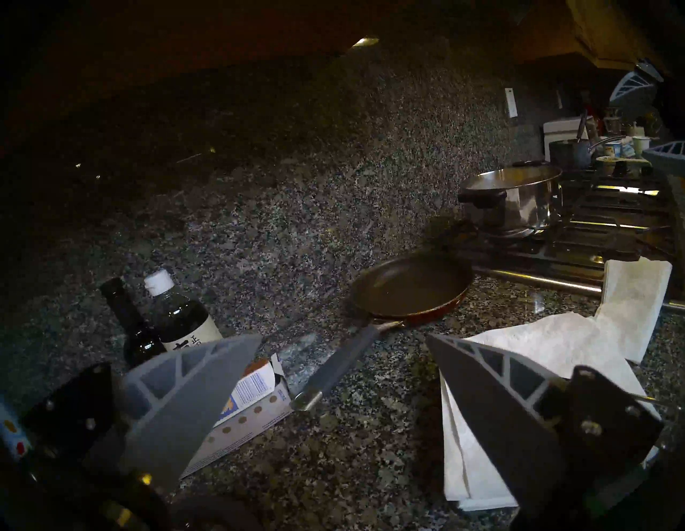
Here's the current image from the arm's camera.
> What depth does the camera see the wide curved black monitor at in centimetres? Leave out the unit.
not visible
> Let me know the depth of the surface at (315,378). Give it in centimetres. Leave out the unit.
26.2
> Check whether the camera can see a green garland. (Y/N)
N
